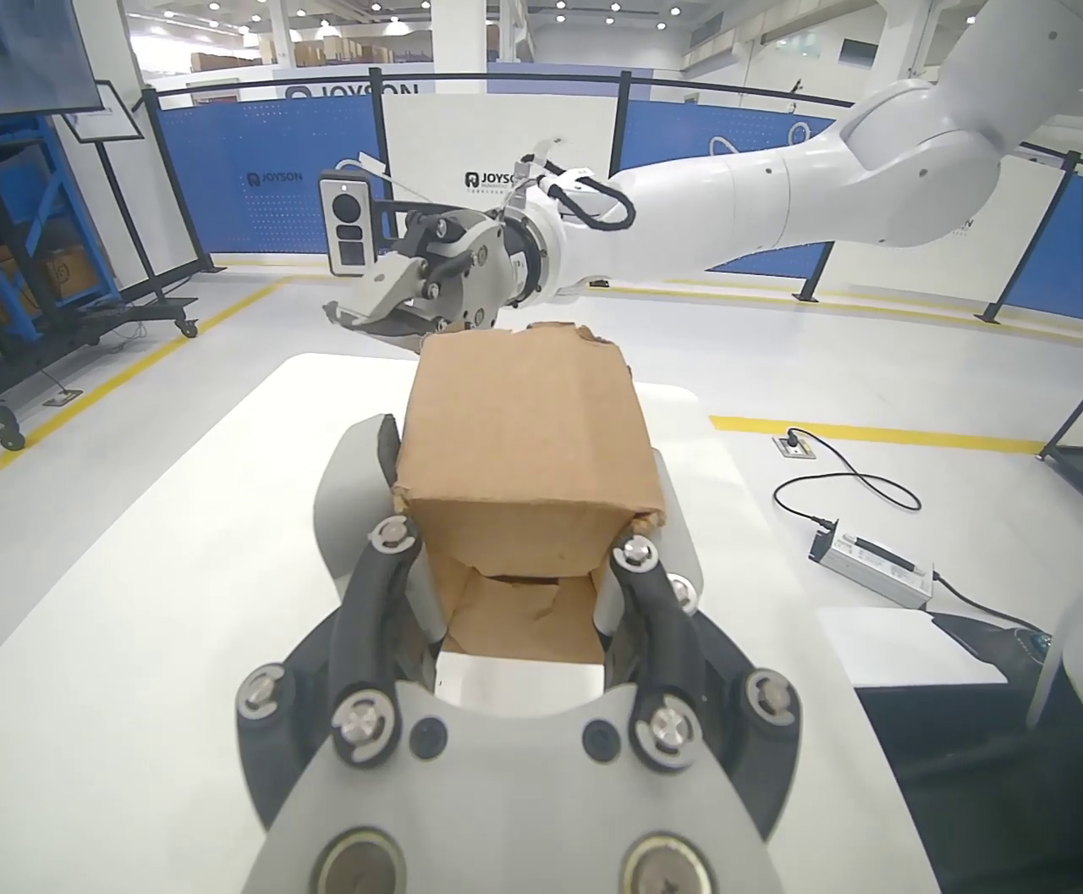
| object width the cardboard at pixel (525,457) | 6.5cm |
